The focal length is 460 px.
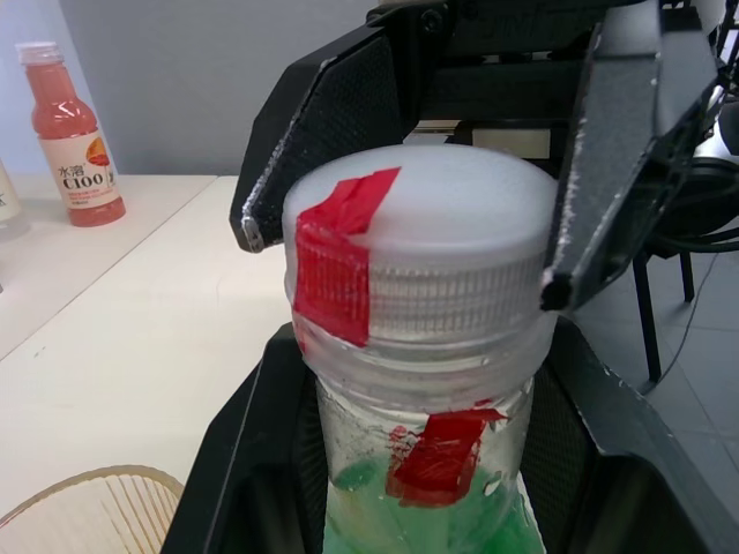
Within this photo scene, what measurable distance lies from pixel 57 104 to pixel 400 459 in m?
0.579

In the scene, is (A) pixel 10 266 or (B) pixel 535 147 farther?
(A) pixel 10 266

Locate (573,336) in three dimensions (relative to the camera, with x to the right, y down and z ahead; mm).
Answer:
(32, 9, 70)

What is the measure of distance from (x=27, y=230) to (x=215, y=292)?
29.0cm

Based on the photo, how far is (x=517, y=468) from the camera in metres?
0.071

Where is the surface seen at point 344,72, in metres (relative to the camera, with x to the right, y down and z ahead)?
(-0.004, -0.036, 0.079)

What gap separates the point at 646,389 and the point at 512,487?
137.5 centimetres

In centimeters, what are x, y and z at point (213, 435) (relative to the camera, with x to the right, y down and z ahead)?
(-2.1, 2.1, 6.0)

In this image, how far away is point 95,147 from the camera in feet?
1.681

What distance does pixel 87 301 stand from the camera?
394 millimetres

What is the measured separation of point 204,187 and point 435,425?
0.637 meters

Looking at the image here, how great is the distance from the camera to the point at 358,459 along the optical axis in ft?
0.214

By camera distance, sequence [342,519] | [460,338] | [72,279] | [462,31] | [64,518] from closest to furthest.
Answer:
1. [460,338]
2. [342,519]
3. [462,31]
4. [64,518]
5. [72,279]

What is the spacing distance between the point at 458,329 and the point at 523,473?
0.117ft

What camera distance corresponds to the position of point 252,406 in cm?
6.3

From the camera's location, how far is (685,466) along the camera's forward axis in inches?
2.15

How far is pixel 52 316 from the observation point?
1.238 ft

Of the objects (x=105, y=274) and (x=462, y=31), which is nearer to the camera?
(x=462, y=31)

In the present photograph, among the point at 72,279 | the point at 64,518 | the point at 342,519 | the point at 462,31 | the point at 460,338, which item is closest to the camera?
the point at 460,338

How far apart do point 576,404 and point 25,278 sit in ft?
1.691

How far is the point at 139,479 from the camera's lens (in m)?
0.147

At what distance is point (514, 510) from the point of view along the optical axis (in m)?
0.075

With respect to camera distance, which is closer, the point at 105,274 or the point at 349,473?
the point at 349,473
